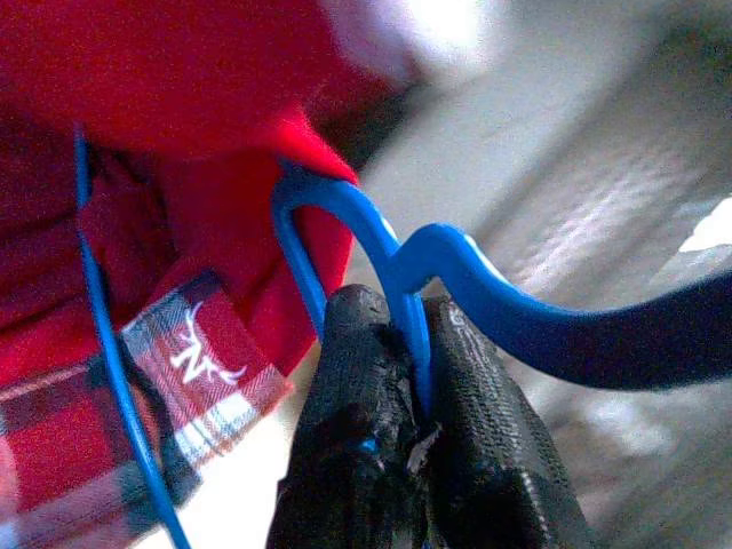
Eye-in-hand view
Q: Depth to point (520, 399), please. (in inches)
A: about 2.6 in
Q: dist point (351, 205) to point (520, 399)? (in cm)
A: about 4.3 cm
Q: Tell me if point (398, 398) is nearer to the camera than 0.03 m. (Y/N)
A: N
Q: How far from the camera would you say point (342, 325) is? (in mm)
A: about 75 mm
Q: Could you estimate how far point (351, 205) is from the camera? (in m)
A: about 0.085 m
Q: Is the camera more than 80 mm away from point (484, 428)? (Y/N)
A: N
